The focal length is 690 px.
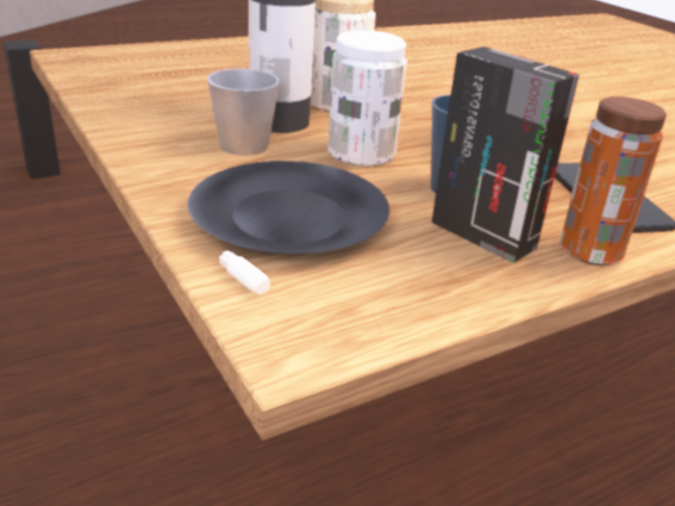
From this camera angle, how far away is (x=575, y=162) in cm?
81.2

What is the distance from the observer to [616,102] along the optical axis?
57.7 centimetres

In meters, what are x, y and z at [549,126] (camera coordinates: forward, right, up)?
(0.557, 0.172, 0.103)

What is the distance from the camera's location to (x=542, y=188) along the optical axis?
596 millimetres

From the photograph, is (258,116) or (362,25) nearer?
(258,116)

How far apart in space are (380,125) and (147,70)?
0.446 meters

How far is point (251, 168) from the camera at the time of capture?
71.9 centimetres

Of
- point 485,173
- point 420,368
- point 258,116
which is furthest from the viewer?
point 258,116

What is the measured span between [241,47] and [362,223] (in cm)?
64.4

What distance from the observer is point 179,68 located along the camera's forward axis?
104.6cm

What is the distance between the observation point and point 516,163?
22.94 inches

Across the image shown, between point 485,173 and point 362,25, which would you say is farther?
point 362,25

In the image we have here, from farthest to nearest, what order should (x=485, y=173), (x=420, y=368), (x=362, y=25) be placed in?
(x=362, y=25) > (x=485, y=173) > (x=420, y=368)

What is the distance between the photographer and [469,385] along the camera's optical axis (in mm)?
1499

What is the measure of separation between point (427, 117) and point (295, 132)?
0.641 ft

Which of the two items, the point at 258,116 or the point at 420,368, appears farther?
the point at 258,116

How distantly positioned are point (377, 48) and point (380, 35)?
56 mm

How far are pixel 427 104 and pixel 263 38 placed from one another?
28.6 cm

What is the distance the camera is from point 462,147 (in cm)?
61.8

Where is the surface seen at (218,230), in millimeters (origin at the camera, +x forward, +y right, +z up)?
(608, -104, 20)

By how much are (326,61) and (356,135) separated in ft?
0.583

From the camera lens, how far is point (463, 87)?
1.955ft

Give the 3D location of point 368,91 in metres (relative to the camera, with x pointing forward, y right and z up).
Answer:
(0.728, 0.033, 0.171)
